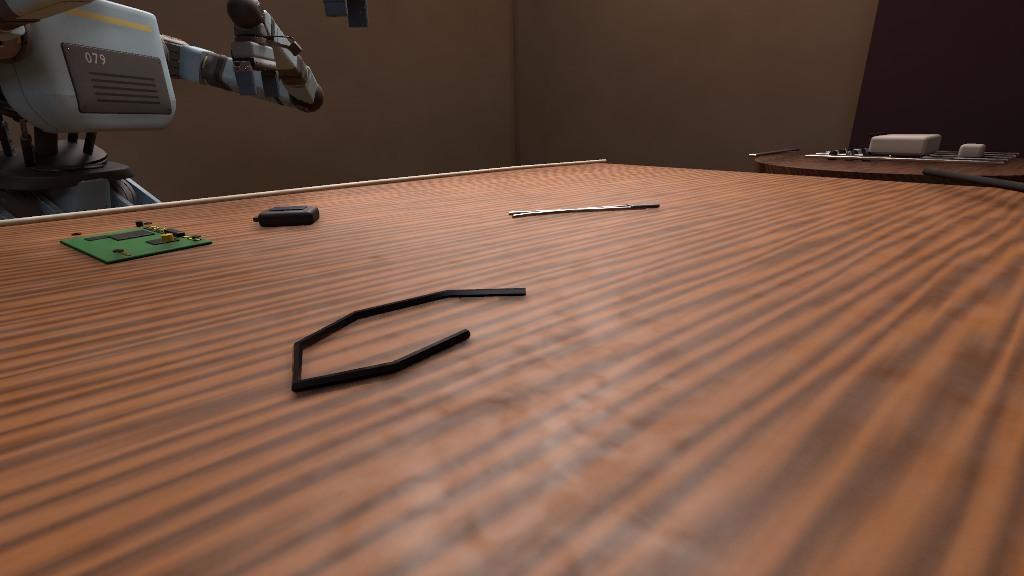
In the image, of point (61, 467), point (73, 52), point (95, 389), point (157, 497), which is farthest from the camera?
point (73, 52)

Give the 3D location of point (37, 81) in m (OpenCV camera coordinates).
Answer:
(-1.048, -0.456, 1.046)

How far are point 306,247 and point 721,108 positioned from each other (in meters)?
2.45

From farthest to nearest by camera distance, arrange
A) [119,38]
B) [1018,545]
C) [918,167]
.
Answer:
[918,167], [119,38], [1018,545]

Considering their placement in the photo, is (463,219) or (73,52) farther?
(73,52)

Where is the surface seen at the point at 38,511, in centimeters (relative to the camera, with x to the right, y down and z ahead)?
(-21.8, 10.3, 21.8)

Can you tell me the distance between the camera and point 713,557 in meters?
0.19

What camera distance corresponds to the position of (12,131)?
198.4cm

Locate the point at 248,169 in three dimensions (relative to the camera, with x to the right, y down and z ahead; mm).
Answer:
(-1437, -646, 2582)

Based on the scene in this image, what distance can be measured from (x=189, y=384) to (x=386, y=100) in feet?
9.84

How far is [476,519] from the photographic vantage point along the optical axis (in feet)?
0.68

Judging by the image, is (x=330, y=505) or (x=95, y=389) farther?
(x=95, y=389)

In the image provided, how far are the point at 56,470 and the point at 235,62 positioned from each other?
3.704 ft

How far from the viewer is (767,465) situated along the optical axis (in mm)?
236

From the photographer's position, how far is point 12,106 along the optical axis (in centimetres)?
107.7

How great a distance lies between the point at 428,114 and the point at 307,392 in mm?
3173

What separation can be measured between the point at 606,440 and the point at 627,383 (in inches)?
2.49

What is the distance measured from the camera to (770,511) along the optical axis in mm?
209

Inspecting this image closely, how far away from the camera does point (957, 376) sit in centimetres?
31.1

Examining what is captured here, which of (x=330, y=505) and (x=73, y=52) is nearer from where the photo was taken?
(x=330, y=505)

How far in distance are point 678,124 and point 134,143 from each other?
2.78m

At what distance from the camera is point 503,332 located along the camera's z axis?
0.39 meters

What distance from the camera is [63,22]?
1067 millimetres
